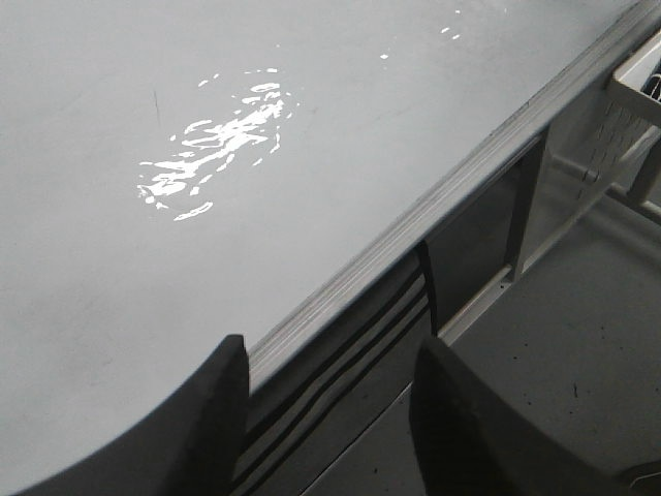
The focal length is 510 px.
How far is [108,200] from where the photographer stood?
0.759ft

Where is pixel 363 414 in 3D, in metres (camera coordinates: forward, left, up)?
(0.574, -0.036, -0.210)

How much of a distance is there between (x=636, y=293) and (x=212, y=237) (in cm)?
110.9

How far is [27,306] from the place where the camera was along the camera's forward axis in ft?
0.732

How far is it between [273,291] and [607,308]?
1032 mm

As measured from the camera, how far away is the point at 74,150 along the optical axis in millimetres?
222

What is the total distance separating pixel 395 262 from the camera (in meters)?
0.301

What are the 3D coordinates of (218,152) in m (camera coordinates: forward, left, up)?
(0.251, 0.056, 0.037)

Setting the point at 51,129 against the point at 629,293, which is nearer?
the point at 51,129

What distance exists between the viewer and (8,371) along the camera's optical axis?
0.736 feet

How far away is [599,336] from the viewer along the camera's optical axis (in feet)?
3.489

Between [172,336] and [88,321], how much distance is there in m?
0.039

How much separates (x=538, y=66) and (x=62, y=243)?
11.45 inches

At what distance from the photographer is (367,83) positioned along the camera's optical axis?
0.931 feet

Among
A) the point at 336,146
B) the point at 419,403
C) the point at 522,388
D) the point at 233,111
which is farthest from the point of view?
the point at 522,388

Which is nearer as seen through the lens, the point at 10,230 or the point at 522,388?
the point at 10,230

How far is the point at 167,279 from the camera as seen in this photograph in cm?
24.8

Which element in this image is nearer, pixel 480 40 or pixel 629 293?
pixel 480 40

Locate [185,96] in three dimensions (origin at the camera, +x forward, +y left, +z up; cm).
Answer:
(23.9, 6.8, 6.1)

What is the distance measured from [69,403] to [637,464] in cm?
102.5

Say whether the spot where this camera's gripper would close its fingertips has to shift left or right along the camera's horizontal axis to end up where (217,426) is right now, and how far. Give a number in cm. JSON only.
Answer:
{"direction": "left", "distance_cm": 1.9}

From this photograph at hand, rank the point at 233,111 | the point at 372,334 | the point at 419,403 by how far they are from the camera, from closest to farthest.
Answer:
the point at 419,403 → the point at 233,111 → the point at 372,334

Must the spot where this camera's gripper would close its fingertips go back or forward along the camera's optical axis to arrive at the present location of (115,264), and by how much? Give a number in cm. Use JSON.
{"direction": "forward", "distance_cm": 12.0}

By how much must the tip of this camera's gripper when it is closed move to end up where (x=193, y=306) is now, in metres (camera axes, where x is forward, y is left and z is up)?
(0.140, 0.069, -0.007)

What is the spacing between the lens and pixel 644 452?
935 mm

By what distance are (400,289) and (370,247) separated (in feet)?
0.486

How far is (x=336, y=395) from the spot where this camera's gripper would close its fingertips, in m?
0.376
